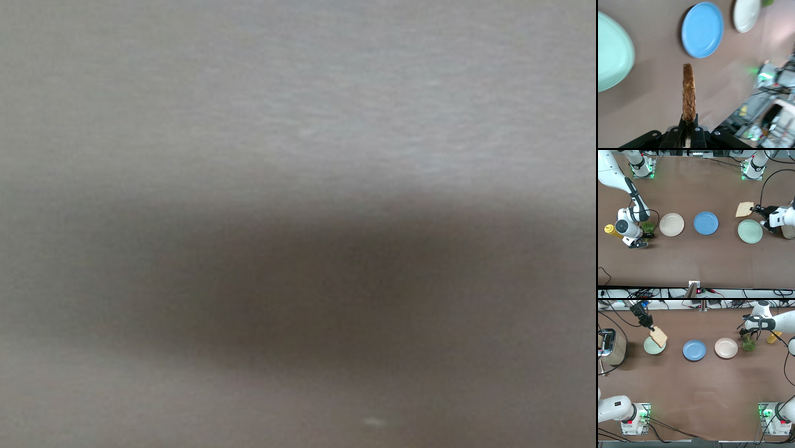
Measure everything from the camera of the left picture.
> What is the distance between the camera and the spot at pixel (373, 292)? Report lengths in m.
0.16 meters
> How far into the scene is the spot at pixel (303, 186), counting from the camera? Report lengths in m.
0.16 meters
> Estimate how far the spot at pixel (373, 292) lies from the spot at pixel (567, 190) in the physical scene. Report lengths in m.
0.04 meters
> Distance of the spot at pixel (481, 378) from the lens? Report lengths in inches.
6 inches
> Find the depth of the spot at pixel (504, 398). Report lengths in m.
0.15 meters
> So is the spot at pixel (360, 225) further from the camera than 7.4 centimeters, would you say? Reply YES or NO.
YES
